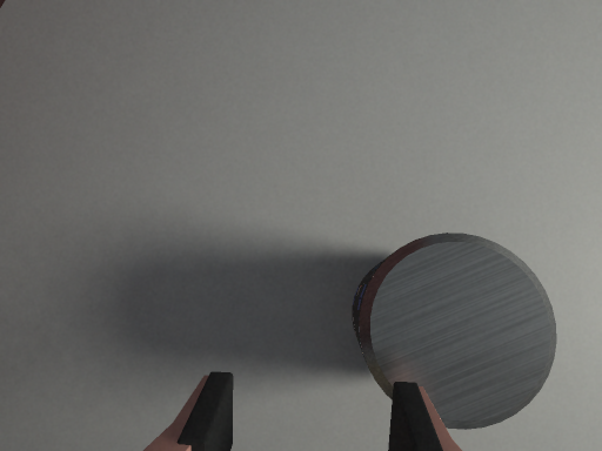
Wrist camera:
Point (61, 148) lies at a distance from the can at pixel (457, 327) of about 28.6cm.
The extra depth of point (51, 425) over the can at pixel (457, 327) is 11.7cm.
Relative to the camera, point (563, 61) sits at a depth of 29.0cm.
